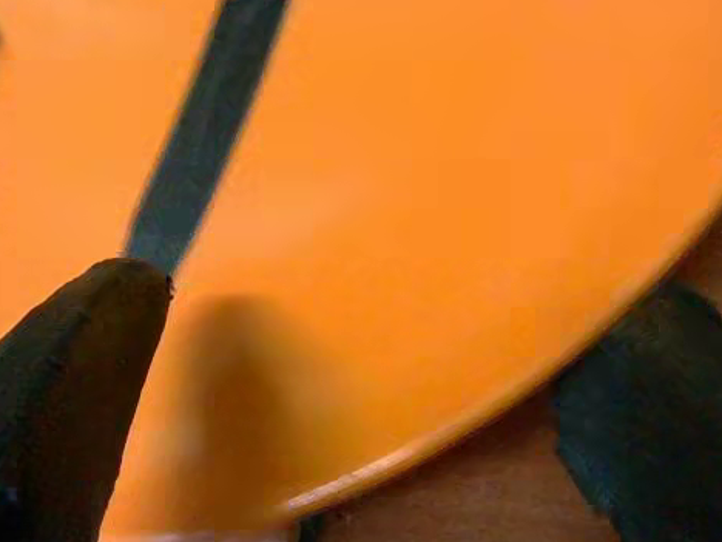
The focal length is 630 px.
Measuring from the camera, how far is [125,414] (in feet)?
0.267

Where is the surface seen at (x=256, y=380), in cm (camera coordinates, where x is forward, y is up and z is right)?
(10.3, -1.8, -1.7)

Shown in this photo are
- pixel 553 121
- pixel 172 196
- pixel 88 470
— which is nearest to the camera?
pixel 88 470

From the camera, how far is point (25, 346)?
0.226ft

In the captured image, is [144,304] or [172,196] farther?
[172,196]

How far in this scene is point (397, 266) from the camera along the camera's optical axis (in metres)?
0.102

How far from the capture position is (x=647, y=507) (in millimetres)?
76

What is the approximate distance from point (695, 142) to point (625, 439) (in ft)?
0.126

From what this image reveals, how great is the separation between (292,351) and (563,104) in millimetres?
57

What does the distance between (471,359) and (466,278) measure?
0.48 inches

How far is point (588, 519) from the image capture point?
0.297 ft

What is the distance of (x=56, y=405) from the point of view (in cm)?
6.5

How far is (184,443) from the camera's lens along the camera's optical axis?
4.14 inches

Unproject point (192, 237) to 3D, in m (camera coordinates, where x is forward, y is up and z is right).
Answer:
(0.120, 0.007, -0.033)

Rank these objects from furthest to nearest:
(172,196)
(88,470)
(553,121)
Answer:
(172,196) > (553,121) > (88,470)

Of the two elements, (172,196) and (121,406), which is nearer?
(121,406)

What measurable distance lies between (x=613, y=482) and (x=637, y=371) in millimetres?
15

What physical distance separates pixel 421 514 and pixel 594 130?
0.063m

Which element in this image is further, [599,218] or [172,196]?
[172,196]

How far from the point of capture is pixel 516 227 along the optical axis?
0.092 m

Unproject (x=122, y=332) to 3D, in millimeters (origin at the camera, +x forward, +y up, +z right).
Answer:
(81, -8, -32)

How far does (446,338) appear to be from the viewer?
0.093 meters

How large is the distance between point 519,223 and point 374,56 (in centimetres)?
4.6
